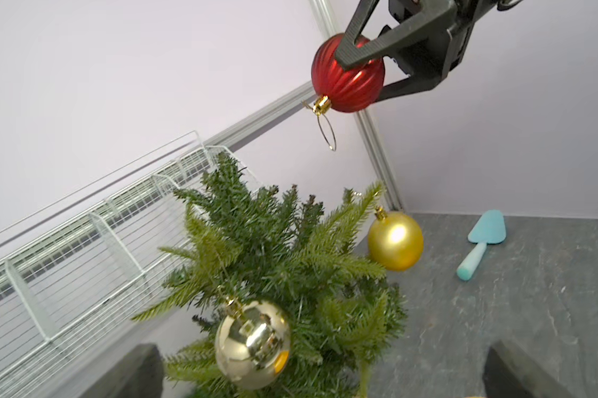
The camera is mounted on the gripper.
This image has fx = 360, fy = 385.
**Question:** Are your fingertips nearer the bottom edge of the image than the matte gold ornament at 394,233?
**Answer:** Yes

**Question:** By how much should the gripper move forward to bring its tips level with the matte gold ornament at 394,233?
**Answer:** 224mm

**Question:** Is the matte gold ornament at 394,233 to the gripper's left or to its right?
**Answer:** Right

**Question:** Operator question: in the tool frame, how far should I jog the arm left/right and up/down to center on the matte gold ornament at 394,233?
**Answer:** Right by 78mm, down by 135mm

